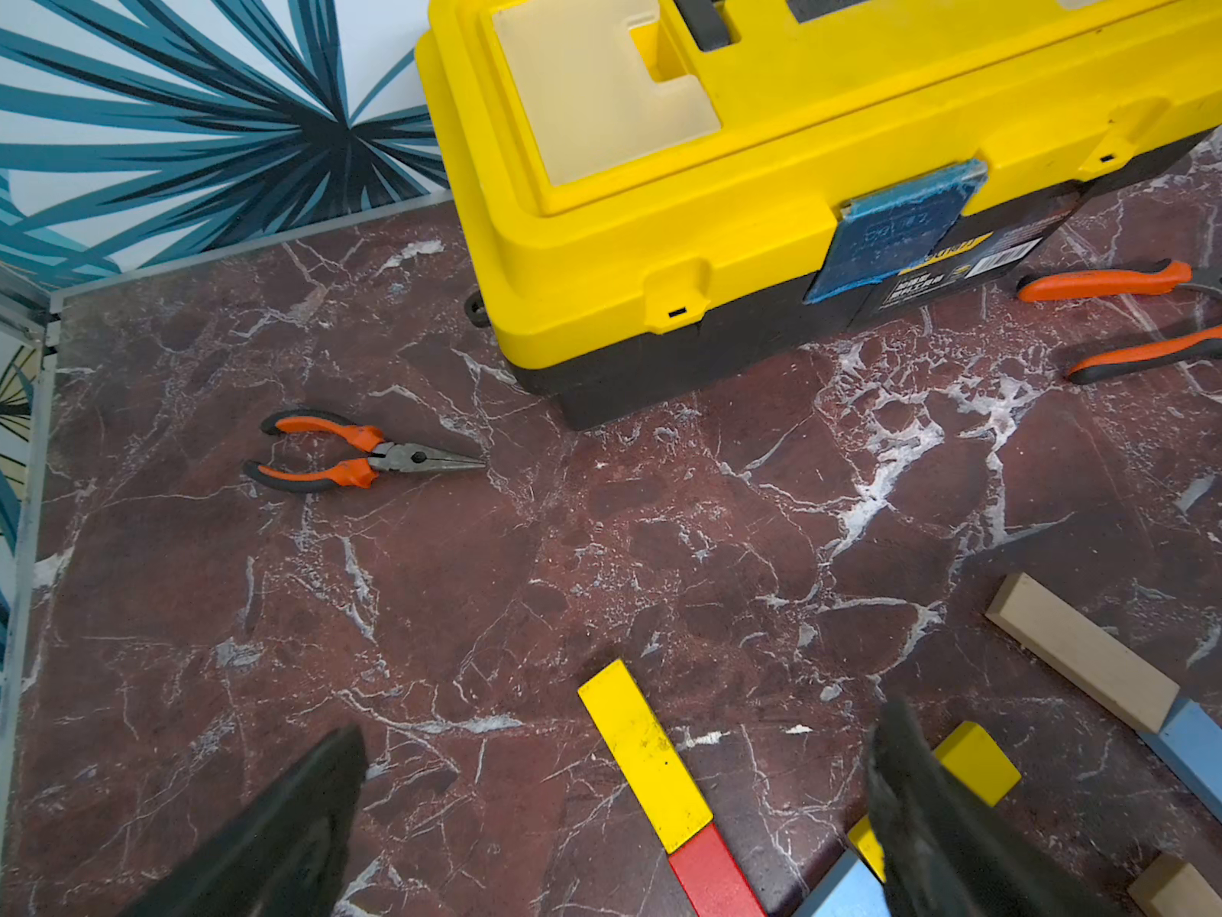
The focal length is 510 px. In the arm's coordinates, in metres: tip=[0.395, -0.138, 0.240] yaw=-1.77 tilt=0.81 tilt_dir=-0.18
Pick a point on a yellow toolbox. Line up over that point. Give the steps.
Yellow toolbox: at (732, 176)
Spot straight below the gripper: (619, 683)
Offset right in the picture ≈ 0.042 m
Offset up in the picture ≈ 0.166 m
Picture right, in the arm's axes = (cos(yaw), sin(yaw)) = (cos(-1.77), sin(-1.77)) = (-0.198, -0.980)
Picture up, in the arm's axes = (-sin(yaw), cos(yaw)) = (0.980, -0.198)
Move = offset right × picture right + offset up × picture up = 0.042 × (-0.198, -0.980) + 0.166 × (0.980, -0.198) = (0.154, -0.074) m
Target = tip + move = (0.395, -0.138) + (0.154, -0.074) = (0.549, -0.212) m
Distance to move = √(0.154² + (-0.074)²) = 0.171 m
Lined up to begin with (within 0.02 m)? 0.171 ≥ 0.02, so no
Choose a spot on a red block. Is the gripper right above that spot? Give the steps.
Red block: at (706, 870)
Spot straight below the gripper: (619, 683)
Offset right in the picture ≈ 0.044 m
Offset up in the picture ≈ -0.084 m
Picture right, in the arm's axes = (cos(yaw), sin(yaw)) = (cos(-1.77), sin(-1.77)) = (-0.198, -0.980)
Picture up, in the arm's axes = (-sin(yaw), cos(yaw)) = (0.980, -0.198)
Move = offset right × picture right + offset up × picture up = 0.044 × (-0.198, -0.980) + (-0.084) × (0.980, -0.198) = (-0.091, -0.026) m
Target = tip + move = (0.395, -0.138) + (-0.091, -0.026) = (0.304, -0.164) m
Distance to move = √((-0.091)² + (-0.026)²) = 0.095 m
Lined up (within 0.02 m)? 0.095 ≥ 0.02, so no
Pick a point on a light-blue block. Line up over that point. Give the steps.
Light-blue block: at (1195, 730)
Spot straight below the gripper: (619, 683)
Offset right in the picture ≈ 0.304 m
Offset up in the picture ≈ -0.021 m
Picture right, in the arm's axes = (cos(yaw), sin(yaw)) = (cos(-1.77), sin(-1.77)) = (-0.198, -0.980)
Picture up, in the arm's axes = (-sin(yaw), cos(yaw)) = (0.980, -0.198)
Move = offset right × picture right + offset up × picture up = 0.304 × (-0.198, -0.980) + (-0.021) × (0.980, -0.198) = (-0.081, -0.294) m
Target = tip + move = (0.395, -0.138) + (-0.081, -0.294) = (0.314, -0.432) m
Distance to move = √((-0.081)² + (-0.294)²) = 0.305 m
Lined up to begin with (within 0.02 m)? 0.305 ≥ 0.02, so no
